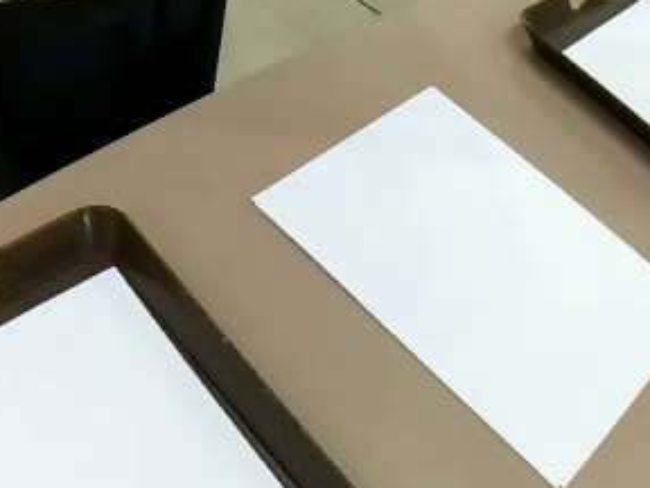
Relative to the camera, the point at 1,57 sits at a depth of 72.6 centimeters.
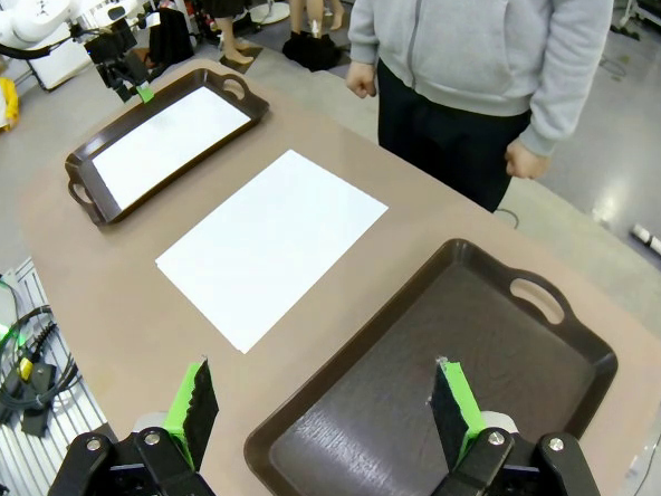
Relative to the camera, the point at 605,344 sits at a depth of 41.6 centimeters.
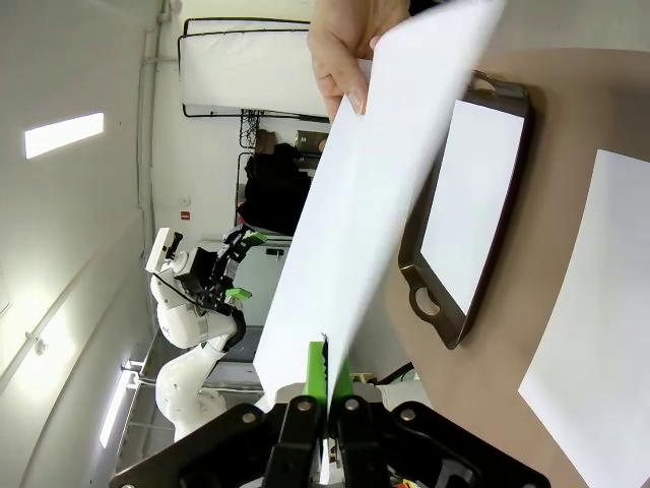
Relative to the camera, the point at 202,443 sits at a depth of 8.4 centimeters.
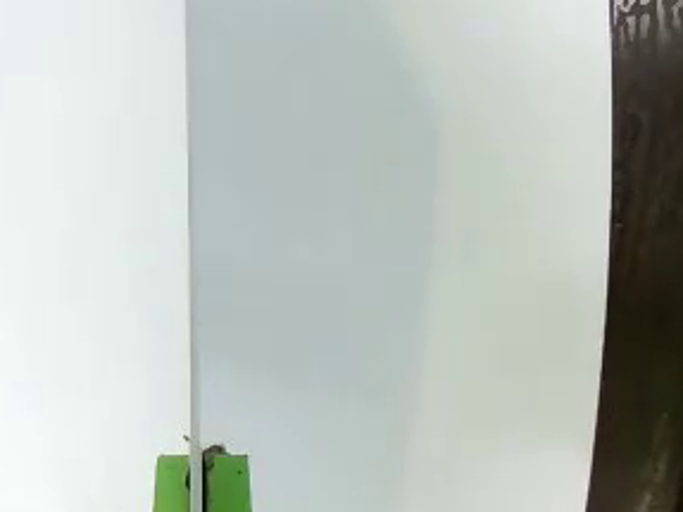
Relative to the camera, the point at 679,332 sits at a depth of 16.2 centimeters.
